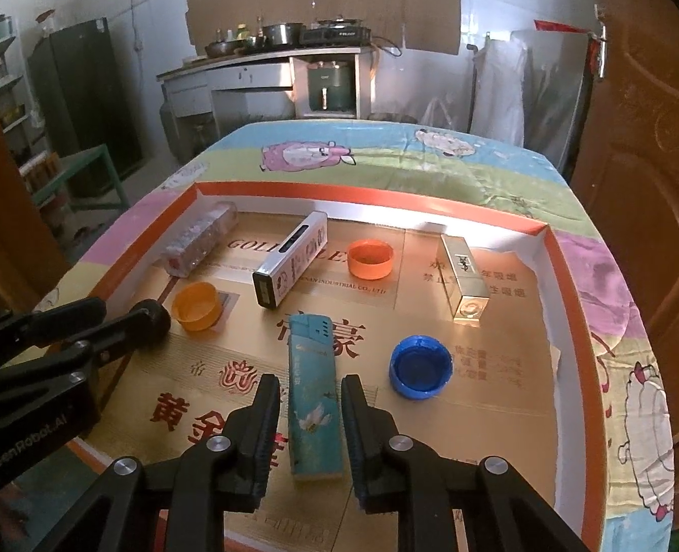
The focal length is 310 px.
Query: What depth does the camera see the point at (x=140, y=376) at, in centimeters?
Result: about 15 centimeters
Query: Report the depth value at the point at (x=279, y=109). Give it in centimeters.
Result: about 164 centimeters
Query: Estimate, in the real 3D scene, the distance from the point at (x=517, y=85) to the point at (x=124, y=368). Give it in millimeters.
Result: about 1408 millimeters
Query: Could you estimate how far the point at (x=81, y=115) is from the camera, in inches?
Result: about 60 inches
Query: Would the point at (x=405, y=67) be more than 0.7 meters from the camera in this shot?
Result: yep
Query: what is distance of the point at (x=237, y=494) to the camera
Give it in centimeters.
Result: about 6 centimeters
